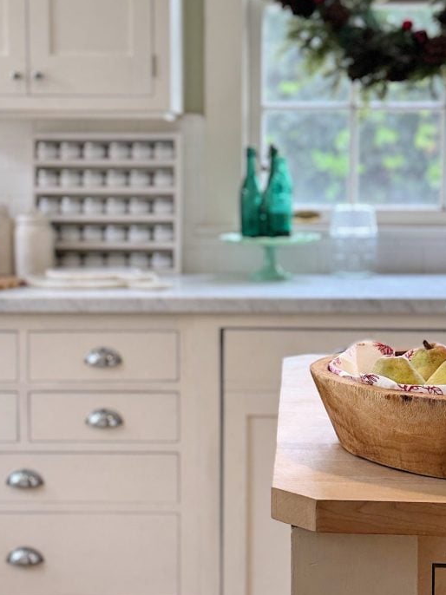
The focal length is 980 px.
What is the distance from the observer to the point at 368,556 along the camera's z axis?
110 cm

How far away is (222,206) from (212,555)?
1.17 m

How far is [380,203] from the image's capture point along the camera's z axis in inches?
134

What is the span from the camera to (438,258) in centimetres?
333

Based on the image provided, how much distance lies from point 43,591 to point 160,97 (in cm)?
145

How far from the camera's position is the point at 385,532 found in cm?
108

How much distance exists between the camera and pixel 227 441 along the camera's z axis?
8.98 feet

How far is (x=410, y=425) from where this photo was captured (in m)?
1.16

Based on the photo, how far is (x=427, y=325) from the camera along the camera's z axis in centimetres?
266

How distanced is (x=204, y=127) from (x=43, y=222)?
0.62m

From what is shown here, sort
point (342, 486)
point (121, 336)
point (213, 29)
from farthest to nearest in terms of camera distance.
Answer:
point (213, 29)
point (121, 336)
point (342, 486)

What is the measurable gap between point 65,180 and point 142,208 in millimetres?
273

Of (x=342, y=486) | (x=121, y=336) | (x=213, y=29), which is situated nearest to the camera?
(x=342, y=486)

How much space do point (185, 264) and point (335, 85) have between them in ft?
2.58

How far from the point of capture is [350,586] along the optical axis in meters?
1.10

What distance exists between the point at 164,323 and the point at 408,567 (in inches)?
65.2

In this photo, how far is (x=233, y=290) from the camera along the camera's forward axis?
9.16ft

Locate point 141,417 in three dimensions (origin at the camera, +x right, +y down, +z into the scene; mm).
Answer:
(-226, 330, 2735)

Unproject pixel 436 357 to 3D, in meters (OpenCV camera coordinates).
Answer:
(0.28, 0.08, 1.30)

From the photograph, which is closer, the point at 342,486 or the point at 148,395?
the point at 342,486

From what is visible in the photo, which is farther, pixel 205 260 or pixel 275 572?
pixel 205 260

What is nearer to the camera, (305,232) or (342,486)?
(342,486)

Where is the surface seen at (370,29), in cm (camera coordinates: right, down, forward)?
(48, -87, 316)
